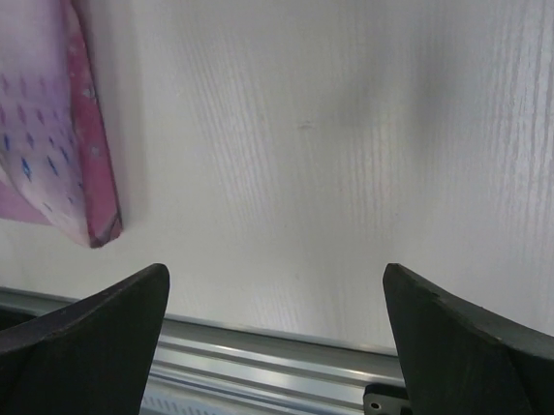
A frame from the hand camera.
the spot at pixel column 229, row 20 distance from the spot at pixel column 327, row 1 (cm):
6
closer one (the spot at pixel column 343, row 44, the spot at pixel column 147, row 195):
spot at pixel column 343, row 44
depth of the spot at pixel column 327, row 1 (cm):
20
the spot at pixel column 66, row 141 vs the spot at pixel column 272, row 40 farther:
spot at pixel column 66, row 141
the spot at pixel column 352, row 247 z-depth (cm):
25
